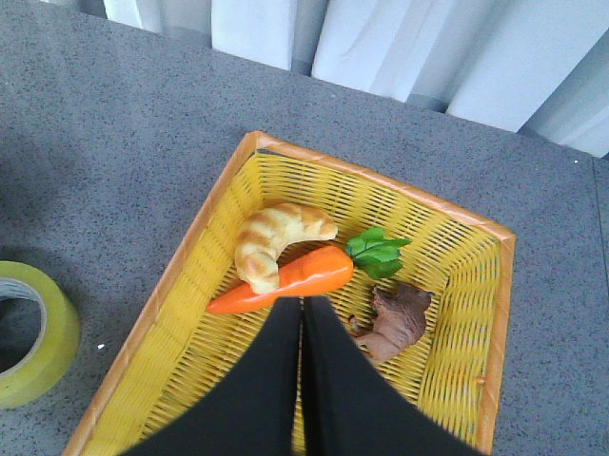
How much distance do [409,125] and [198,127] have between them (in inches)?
10.20

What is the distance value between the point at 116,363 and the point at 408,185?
30.3 centimetres

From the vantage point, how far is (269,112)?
0.56 m

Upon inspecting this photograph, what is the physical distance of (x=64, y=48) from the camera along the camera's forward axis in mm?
554

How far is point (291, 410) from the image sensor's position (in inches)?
3.04

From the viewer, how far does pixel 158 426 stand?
0.38 meters

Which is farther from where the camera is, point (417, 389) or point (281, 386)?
point (417, 389)

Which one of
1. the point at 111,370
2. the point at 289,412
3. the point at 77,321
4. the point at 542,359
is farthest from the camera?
the point at 542,359

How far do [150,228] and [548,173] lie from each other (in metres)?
0.48

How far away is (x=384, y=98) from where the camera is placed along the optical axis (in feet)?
1.98

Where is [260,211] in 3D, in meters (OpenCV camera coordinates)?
(-0.039, -0.005, 0.444)

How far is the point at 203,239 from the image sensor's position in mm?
407

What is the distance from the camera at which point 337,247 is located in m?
0.45

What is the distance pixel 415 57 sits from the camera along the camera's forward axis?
0.54 metres

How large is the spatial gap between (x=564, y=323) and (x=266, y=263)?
33.3 cm

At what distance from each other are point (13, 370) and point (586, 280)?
56.4 centimetres

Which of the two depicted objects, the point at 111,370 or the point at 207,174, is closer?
the point at 111,370

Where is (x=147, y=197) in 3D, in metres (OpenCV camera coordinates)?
(-0.158, -0.021, 0.484)

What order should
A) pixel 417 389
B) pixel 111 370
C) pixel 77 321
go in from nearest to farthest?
pixel 111 370 → pixel 77 321 → pixel 417 389

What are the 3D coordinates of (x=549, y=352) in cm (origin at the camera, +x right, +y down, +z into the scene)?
(25.4, 13.9, 48.5)

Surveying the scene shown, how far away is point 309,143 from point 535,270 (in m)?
0.29

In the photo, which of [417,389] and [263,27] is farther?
[263,27]

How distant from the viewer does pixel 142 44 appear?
22.67 inches
